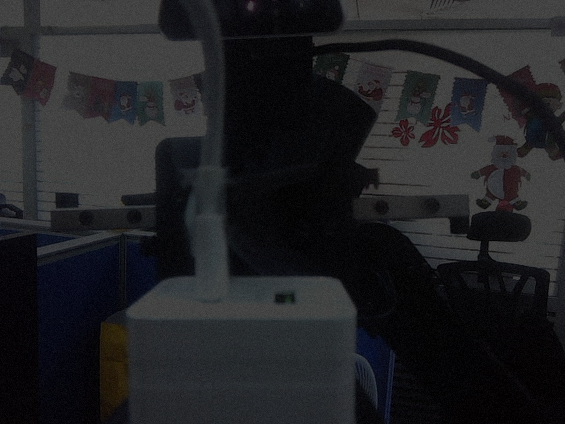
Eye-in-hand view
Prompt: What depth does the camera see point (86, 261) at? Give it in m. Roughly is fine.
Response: Roughly 0.82 m.

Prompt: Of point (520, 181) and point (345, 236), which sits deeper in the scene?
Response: Point (520, 181).

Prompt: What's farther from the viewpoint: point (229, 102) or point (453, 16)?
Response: Point (453, 16).

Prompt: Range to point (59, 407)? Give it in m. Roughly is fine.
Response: Roughly 0.76 m.

